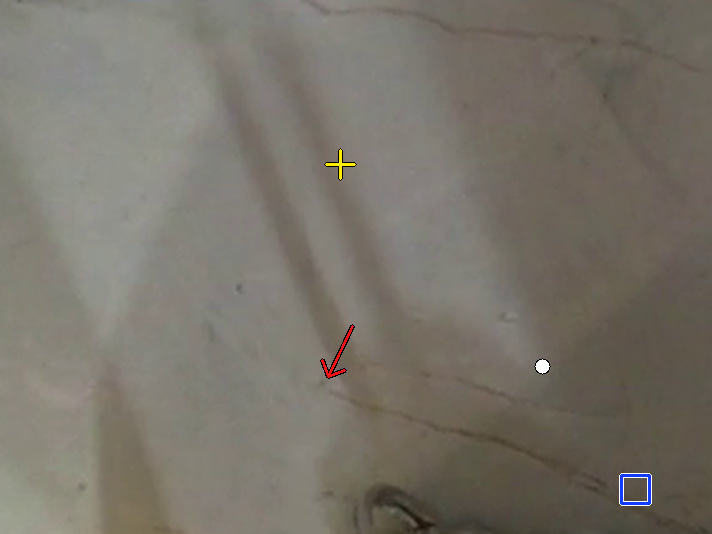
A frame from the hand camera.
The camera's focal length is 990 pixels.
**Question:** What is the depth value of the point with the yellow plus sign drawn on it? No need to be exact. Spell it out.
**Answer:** Eighty-two millimetres.

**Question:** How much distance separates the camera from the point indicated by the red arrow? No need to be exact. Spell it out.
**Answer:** Eighty-six millimetres.

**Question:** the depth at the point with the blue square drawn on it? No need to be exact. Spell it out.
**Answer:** Eighty-four millimetres.

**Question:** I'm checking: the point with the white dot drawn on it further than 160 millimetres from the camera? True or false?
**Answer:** False.

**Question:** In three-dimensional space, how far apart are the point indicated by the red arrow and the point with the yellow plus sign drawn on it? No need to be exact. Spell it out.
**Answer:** Eighteen millimetres.

